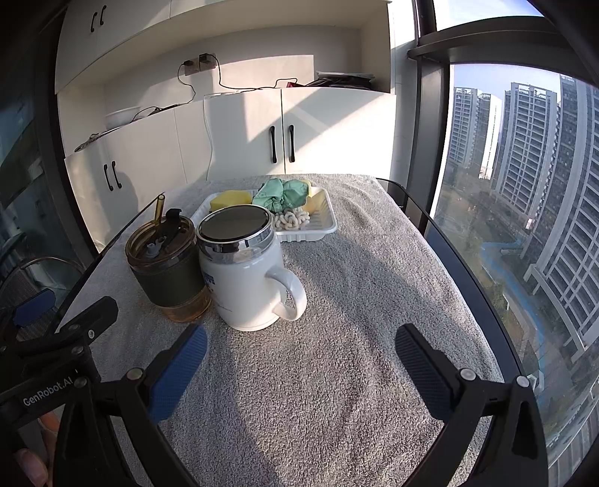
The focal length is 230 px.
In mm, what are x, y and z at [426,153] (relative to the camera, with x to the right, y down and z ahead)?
(430, -363, 638)

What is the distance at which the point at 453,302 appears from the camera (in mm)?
266

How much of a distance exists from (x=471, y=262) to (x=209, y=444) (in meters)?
1.021

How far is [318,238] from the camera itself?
0.382 metres

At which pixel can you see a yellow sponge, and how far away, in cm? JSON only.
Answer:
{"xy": [230, 199], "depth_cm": 41.8}

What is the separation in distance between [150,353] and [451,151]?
0.959 metres

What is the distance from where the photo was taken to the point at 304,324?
0.258 metres

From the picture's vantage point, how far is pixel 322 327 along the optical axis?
0.255 m

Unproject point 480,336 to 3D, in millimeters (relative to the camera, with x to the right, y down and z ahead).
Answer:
(233, 99, 217)

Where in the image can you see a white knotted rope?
(292,221)

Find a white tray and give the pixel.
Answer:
(318, 229)

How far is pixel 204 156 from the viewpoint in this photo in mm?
712

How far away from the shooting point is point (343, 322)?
25.8cm

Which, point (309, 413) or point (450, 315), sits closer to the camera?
point (309, 413)

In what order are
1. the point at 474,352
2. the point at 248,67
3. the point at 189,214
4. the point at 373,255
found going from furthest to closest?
the point at 248,67, the point at 189,214, the point at 373,255, the point at 474,352

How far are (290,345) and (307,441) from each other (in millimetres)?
107

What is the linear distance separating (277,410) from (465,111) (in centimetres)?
91.1

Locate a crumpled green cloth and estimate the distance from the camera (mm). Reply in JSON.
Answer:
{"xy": [284, 195], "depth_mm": 393}

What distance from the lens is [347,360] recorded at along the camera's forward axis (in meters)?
0.219

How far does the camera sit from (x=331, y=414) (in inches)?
6.87

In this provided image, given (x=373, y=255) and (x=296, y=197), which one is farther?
(x=296, y=197)
